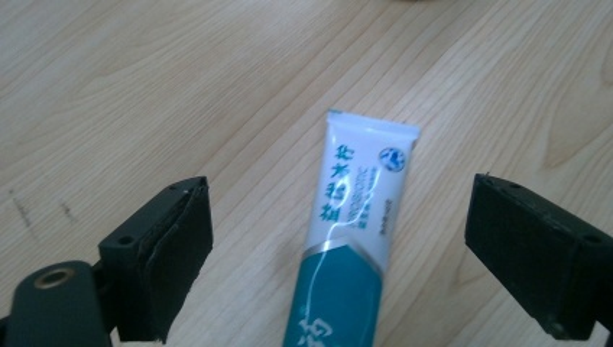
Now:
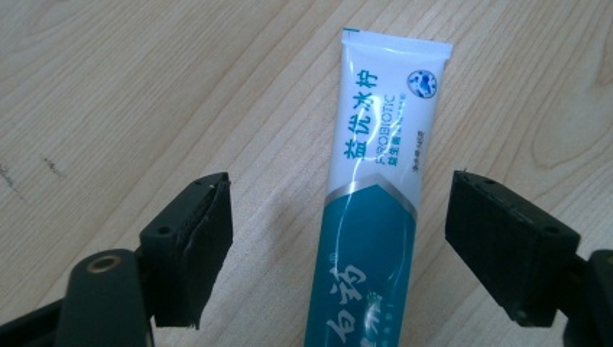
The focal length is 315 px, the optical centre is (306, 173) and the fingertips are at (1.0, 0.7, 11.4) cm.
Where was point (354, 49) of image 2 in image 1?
[337, 127]
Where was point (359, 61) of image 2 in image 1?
[340, 137]
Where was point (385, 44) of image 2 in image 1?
[363, 124]
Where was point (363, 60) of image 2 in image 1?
[343, 136]
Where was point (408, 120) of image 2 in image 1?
[378, 190]
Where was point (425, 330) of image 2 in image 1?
out of view
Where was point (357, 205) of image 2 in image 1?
[329, 262]
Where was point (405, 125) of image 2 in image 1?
[375, 194]
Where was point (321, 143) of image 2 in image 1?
[304, 205]
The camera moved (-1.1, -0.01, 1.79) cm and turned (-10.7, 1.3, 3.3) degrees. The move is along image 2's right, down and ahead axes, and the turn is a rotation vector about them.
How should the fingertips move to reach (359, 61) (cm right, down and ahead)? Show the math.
Match in image 1: (340, 137)
Lens distortion: small
Corrected for the turn = (340, 137) rotated by (10.7, -1.3, -3.3) degrees = (330, 74)
Disparity in x = 330 - 359 = -29 px
Pixels from centre = 330 - 306 = 24 px
Depth = (focal length * move right - pixels from centre * move ahead) / disparity = (315 * (-1.1) - 24 * 1.79) / (-29) = (-346.5 - 42.96) / (-29) = -389.46 / (-29) = 13.4 cm
Right of the camera = (x - centre x) * depth / focal length = (359 - 306) * 13.4 / 315 = 2.3 cm
Down from the camera = (y - centre y) * depth / focal length = (61 - 173) * 13.4 / 315 = -4.8 cm
Offset = (right, down, depth) - fingertips = (2.3, -4.8, 13.4) - (1.0, 0.7, 11.4) = (1.3, -5.5, 2.0) cm
Is that point where the fingertips would close? no
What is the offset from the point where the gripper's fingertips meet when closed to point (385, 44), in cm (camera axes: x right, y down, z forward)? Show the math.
Match in image 1: (363, 124)
Lens distortion: small
Corrected for the turn = (363, 124) rotated by (10.7, -1.3, -3.3) degrees = (353, 58)
Disparity in x = 353 - 385 = -32 px
Pixels from centre = 353 - 306 = 47 px
Depth = (focal length * move right - pixels from centre * move ahead) / disparity = (315 * (-1.1) - 47 * 1.79) / (-32) = (-346.5 - 84.13) / (-32) = -430.63 / (-32) = 13.5 cm
Right of the camera = (x - centre x) * depth / focal length = (385 - 306) * 13.5 / 315 = 3.4 cm
Down from the camera = (y - centre y) * depth / focal length = (44 - 173) * 13.5 / 315 = -5.5 cm
Offset = (right, down, depth) - fingertips = (3.4, -5.5, 13.5) - (1.0, 0.7, 11.4) = (2.4, -6.2, 2.1) cm
Is that point where the fingertips would close? no
